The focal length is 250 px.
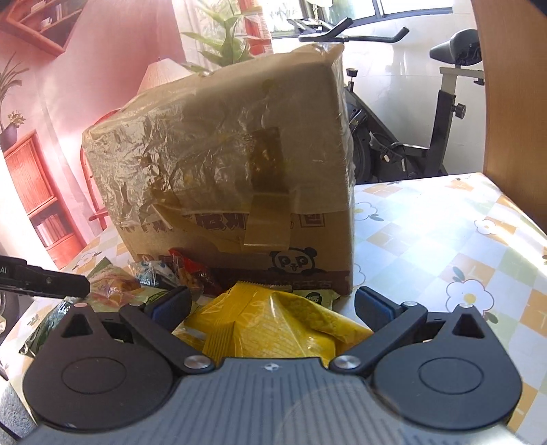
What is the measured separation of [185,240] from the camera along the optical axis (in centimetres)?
26.0

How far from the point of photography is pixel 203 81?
0.158 metres

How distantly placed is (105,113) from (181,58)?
0.353 m

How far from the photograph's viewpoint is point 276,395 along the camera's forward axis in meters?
0.045

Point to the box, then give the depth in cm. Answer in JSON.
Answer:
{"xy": [232, 178], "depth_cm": 20.2}

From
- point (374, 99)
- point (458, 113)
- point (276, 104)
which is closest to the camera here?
point (276, 104)

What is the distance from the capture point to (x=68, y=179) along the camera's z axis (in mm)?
735

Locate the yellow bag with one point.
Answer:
(273, 325)

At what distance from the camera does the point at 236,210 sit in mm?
218

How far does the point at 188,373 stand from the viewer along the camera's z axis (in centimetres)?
5.1

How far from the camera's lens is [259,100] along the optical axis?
161 millimetres

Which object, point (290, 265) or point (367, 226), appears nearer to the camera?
point (290, 265)

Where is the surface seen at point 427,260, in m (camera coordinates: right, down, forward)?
(0.176, 0.039, 0.249)

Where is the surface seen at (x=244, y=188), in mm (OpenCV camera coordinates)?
(-22, -30, 204)

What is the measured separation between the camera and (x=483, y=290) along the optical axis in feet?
0.606

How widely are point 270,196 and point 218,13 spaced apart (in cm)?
102.8

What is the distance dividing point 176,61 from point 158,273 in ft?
2.894

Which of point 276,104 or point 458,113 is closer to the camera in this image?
point 276,104

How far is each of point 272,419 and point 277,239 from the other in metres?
0.133
